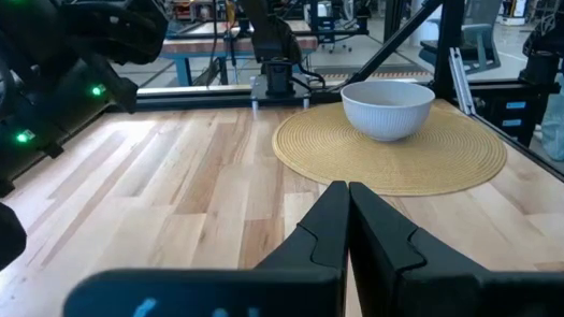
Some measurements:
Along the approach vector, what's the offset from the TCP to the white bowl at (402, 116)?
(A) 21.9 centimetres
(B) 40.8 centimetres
(B)
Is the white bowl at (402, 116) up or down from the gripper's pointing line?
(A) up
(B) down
(B)
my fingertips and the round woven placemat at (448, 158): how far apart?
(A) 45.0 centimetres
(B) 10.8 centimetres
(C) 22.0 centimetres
(A)
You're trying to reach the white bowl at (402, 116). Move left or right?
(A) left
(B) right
(B)
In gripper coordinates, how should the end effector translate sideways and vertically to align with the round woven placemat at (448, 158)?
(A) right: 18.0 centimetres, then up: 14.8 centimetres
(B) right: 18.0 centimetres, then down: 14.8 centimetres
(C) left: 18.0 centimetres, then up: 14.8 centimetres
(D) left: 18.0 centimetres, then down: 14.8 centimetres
(B)
